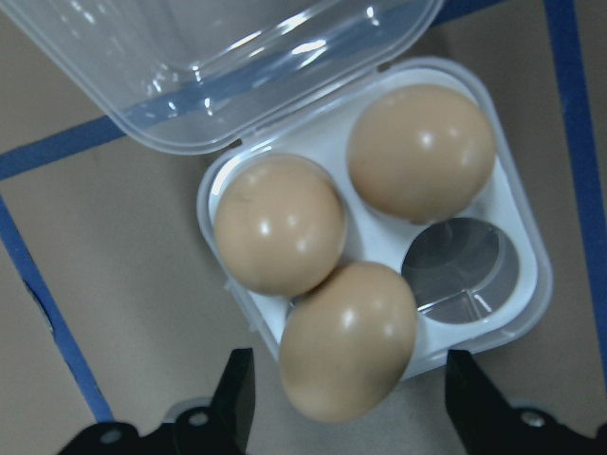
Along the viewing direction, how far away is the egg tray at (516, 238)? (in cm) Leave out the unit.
15.0
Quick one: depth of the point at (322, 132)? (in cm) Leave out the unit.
14.1
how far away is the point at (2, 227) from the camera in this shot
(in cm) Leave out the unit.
18.8
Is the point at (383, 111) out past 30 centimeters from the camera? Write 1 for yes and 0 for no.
0
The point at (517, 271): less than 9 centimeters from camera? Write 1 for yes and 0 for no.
0
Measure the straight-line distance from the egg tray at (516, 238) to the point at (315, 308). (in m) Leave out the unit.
0.074
